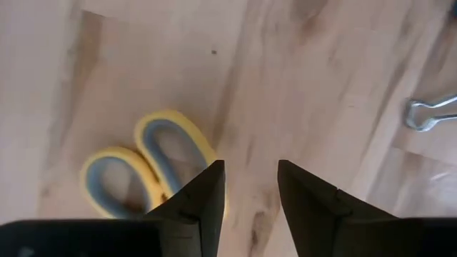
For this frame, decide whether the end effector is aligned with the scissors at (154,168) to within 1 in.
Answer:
no
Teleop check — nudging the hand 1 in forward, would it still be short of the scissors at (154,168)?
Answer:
no
